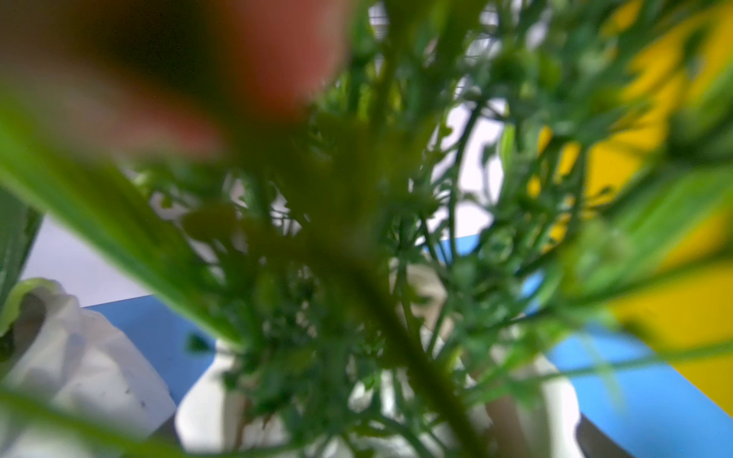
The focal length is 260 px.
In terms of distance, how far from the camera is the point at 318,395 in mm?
74

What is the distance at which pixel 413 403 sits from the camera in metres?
0.076

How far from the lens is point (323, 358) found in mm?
74

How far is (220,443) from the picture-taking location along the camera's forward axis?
0.074m

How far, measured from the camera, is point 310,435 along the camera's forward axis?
0.061m

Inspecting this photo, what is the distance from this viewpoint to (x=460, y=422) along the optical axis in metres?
0.064
